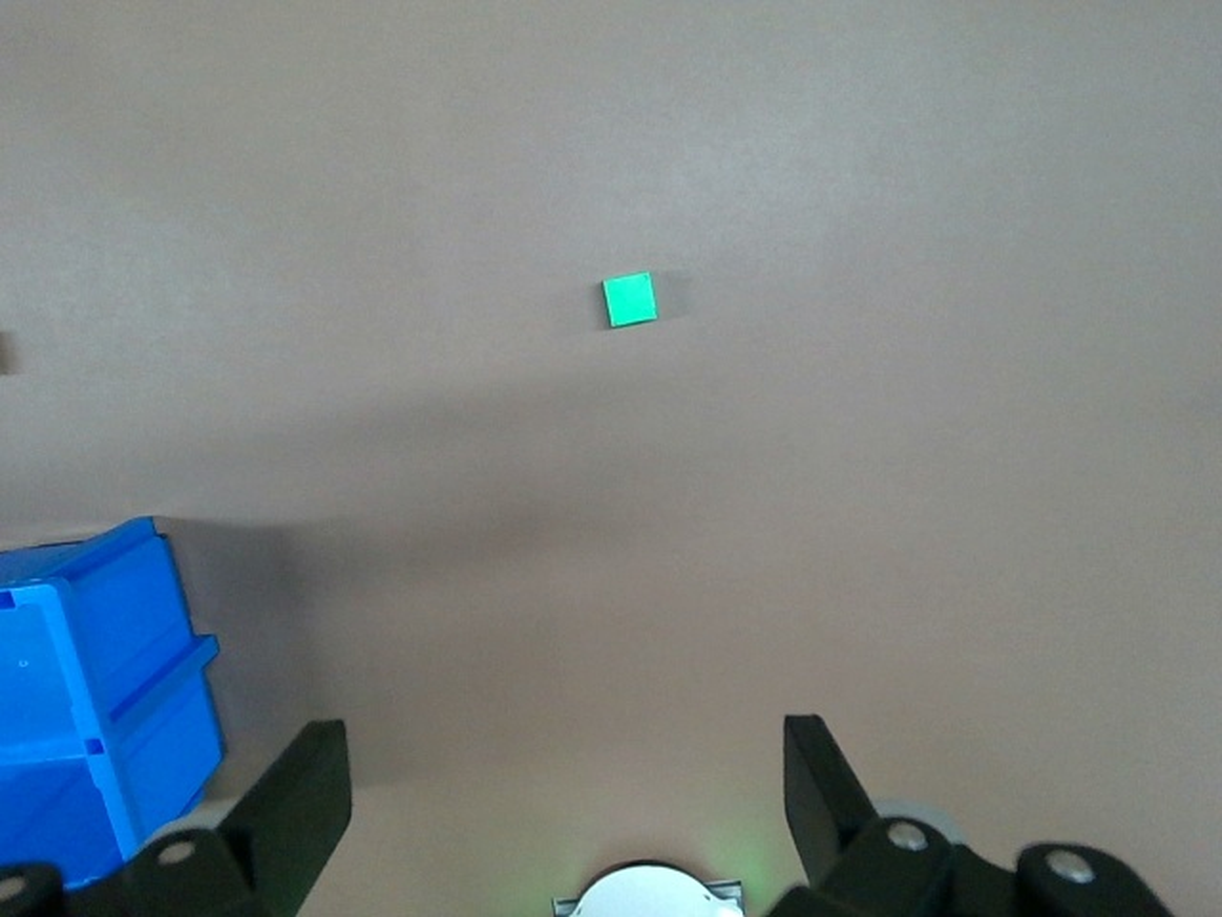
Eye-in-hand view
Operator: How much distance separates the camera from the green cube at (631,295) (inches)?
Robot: 22.0 in
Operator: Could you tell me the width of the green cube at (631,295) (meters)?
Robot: 0.035 m
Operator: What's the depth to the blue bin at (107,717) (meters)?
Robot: 0.524 m
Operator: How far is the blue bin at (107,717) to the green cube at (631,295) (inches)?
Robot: 19.2 in
